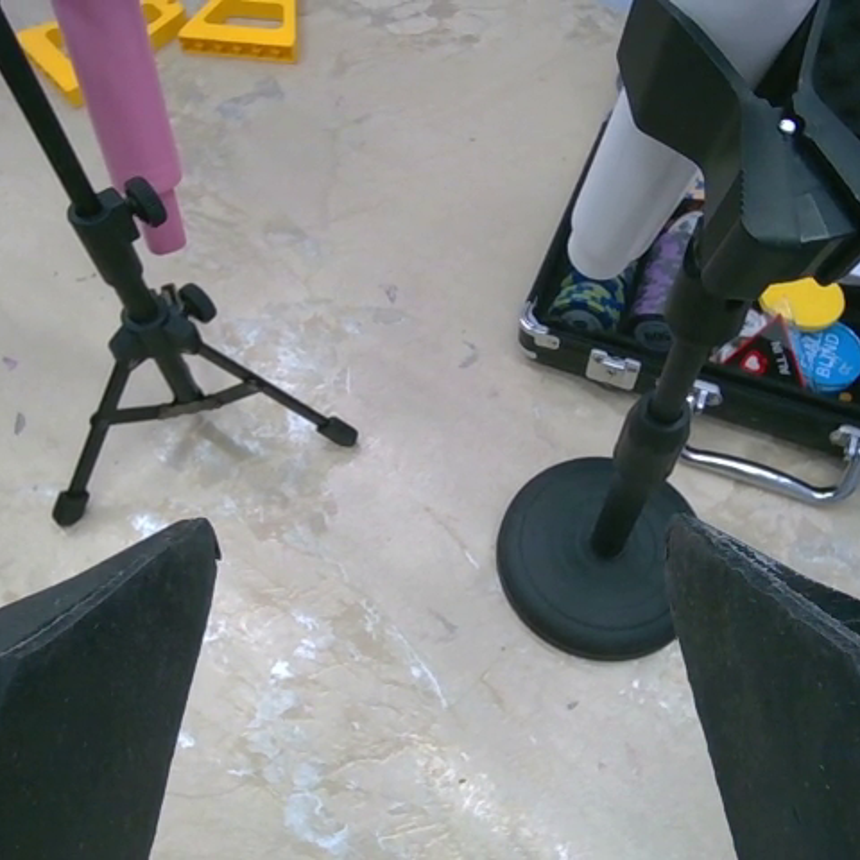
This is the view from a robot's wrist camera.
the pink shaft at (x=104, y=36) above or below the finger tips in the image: Above.
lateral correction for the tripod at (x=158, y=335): Left by 14cm.
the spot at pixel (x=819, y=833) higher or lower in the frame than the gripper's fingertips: Lower.
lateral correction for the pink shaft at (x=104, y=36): Left by 13cm.
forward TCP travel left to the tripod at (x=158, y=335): 22cm.
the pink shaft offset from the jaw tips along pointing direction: 24cm.
